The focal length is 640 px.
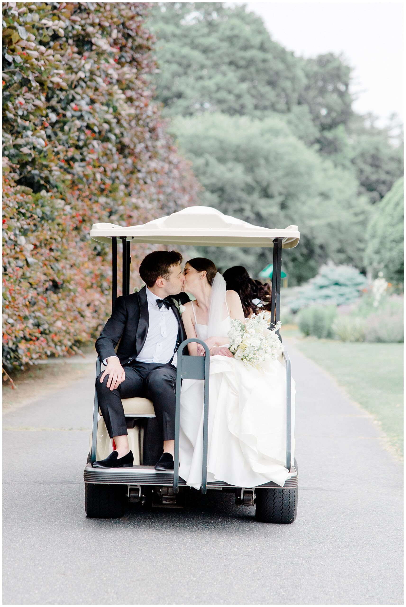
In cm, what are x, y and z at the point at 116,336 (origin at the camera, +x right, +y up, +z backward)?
(-63, -24, -462)

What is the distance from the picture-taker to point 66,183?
341 inches

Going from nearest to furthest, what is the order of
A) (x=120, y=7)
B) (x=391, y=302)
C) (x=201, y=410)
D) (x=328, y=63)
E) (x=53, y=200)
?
(x=201, y=410), (x=53, y=200), (x=120, y=7), (x=391, y=302), (x=328, y=63)

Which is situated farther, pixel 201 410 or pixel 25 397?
pixel 25 397

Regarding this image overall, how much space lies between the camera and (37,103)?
22.8 feet

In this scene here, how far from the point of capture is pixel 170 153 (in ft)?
58.3

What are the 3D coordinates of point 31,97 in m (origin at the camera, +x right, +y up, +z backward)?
(-1.87, 2.24, -6.92)

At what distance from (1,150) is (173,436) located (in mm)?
3787

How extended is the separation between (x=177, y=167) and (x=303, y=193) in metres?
16.5

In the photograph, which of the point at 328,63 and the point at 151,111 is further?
the point at 328,63

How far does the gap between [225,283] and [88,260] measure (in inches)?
253

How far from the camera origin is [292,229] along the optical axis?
14.5ft

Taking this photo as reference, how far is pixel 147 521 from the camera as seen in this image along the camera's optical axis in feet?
14.3

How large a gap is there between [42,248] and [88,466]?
15.3 ft

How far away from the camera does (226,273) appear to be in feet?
18.9

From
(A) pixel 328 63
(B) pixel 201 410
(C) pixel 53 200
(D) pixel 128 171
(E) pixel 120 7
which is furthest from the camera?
(A) pixel 328 63

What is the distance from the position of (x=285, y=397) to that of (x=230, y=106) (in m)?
37.4

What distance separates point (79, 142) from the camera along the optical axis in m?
8.73

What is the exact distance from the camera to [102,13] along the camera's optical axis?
9039 mm

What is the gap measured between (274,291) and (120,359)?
130cm

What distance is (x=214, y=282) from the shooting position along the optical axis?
487 centimetres

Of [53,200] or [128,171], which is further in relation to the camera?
[128,171]

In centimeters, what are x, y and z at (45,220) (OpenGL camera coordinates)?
(-207, 109, -837)
